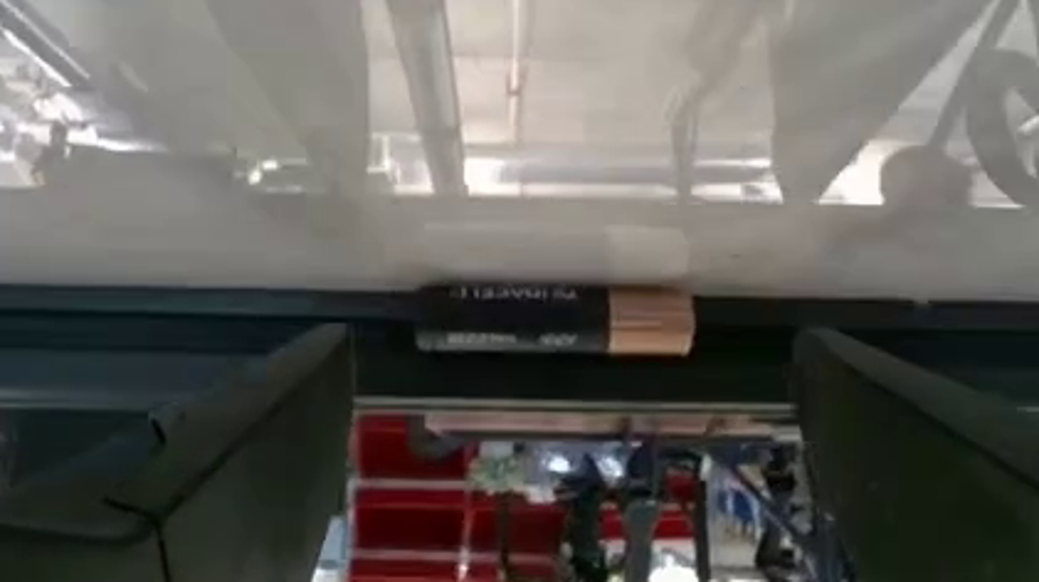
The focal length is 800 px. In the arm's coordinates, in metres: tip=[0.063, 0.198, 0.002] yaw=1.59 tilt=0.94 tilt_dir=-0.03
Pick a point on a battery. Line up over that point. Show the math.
Battery: pixel (480, 316)
Where the gripper would land: (587, 267)
Offset right in the picture ≈ -0.015 m
Offset up in the picture ≈ -0.011 m
Picture right, in the arm's axes = (cos(yaw), sin(yaw)) = (cos(1.59), sin(1.59)) = (-0.019, 1.000)
Picture up, in the arm's axes = (-sin(yaw), cos(yaw)) = (-1.000, -0.019)
Move = offset right × picture right + offset up × picture up = -0.015 × (-0.019, 1.000) + (-0.011) × (-1.000, -0.019) = (0.011, -0.015) m
New position = tip + move = (0.063, 0.198) + (0.011, -0.015) = (0.074, 0.183) m
Length of the move = √(0.011² + (-0.015)²) = 0.019 m
Lined up already (within 0.02 m)? 0.019 < 0.02, so yes
